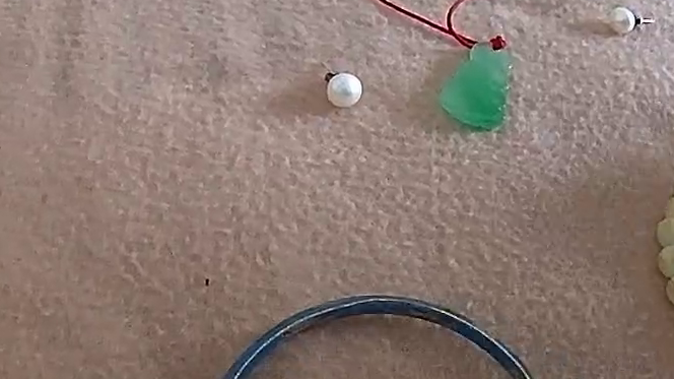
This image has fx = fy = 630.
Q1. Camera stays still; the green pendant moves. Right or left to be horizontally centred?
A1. left

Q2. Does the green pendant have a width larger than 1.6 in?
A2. nope

